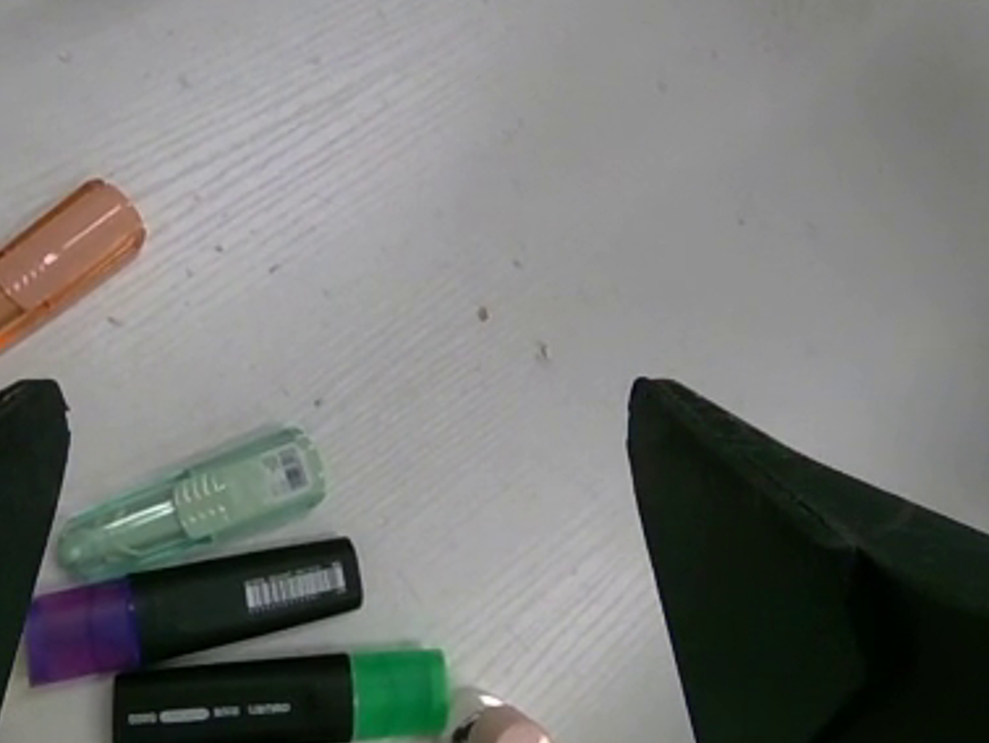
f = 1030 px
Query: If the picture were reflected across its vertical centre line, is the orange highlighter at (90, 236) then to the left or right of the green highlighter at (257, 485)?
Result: right
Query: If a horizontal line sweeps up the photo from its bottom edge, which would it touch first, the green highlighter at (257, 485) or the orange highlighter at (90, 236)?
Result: the green highlighter
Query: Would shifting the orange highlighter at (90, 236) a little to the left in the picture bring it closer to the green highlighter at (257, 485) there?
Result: no
